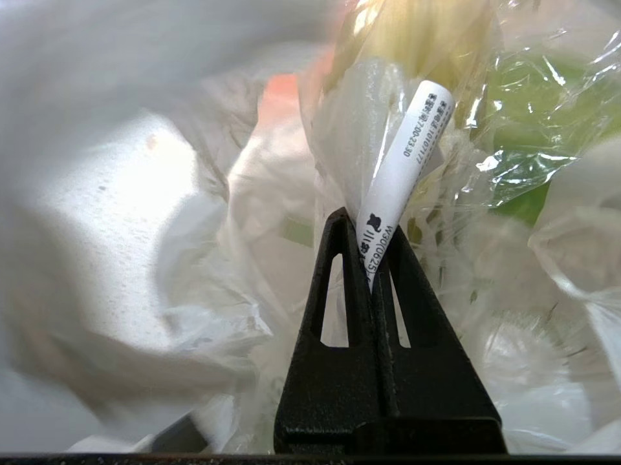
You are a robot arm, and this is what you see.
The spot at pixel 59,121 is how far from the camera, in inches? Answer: 20.9 inches
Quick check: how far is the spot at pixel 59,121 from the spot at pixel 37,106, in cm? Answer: 3.3 centimeters
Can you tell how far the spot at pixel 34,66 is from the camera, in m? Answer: 0.524 meters
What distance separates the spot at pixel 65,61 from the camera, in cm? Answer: 52.6 centimeters
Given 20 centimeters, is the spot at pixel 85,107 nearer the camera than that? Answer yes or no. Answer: no
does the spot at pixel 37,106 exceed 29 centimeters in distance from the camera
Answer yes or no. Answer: yes
